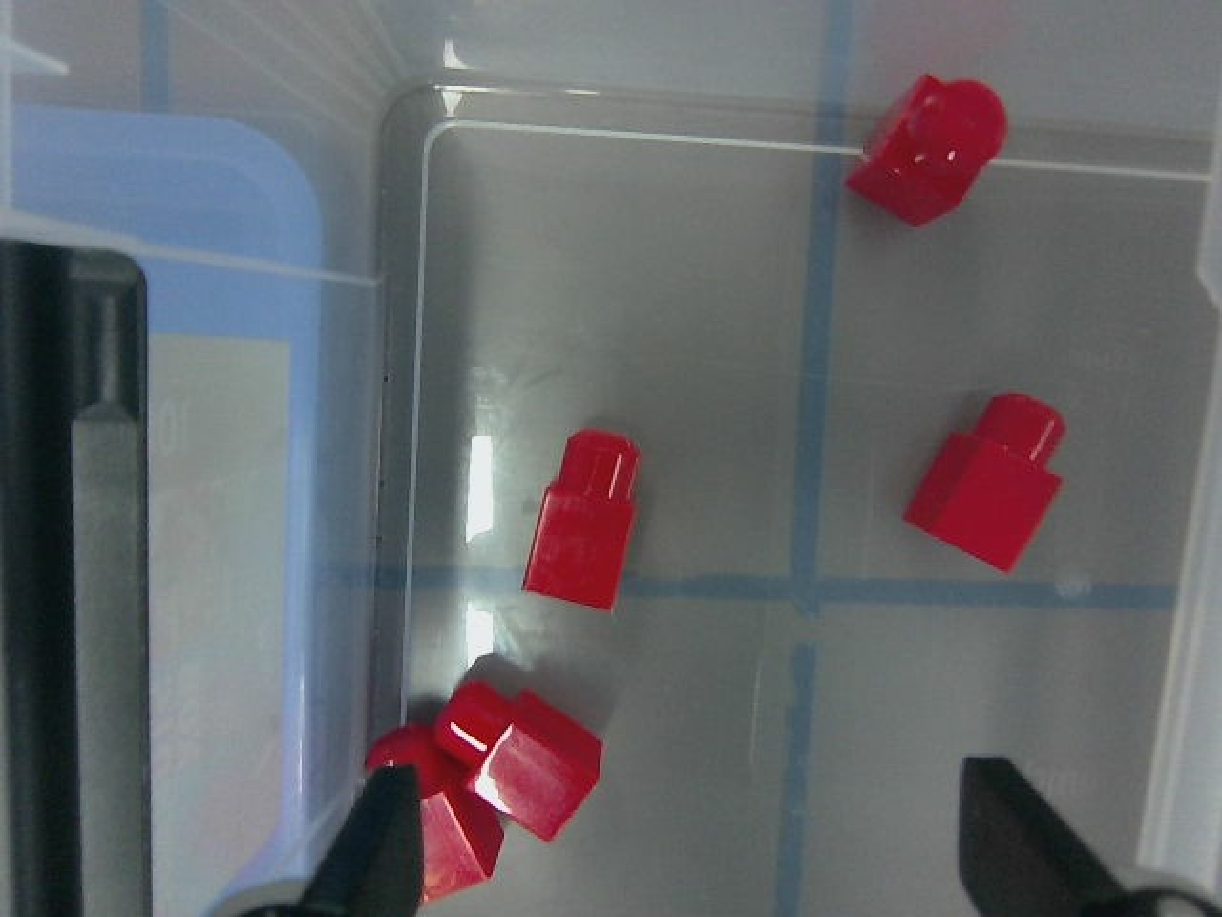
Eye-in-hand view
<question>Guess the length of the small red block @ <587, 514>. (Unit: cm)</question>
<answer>6cm</answer>
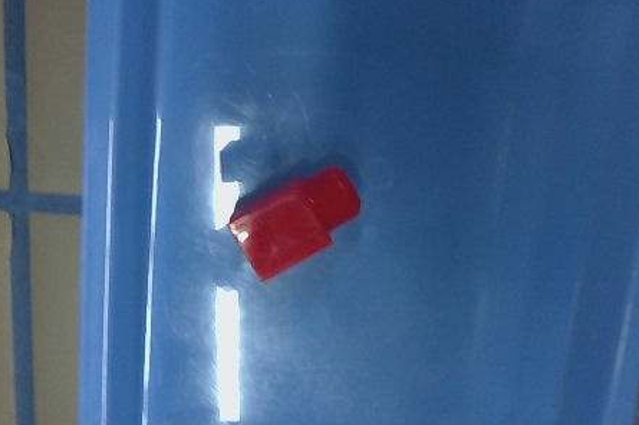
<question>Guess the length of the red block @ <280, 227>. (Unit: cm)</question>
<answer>6cm</answer>
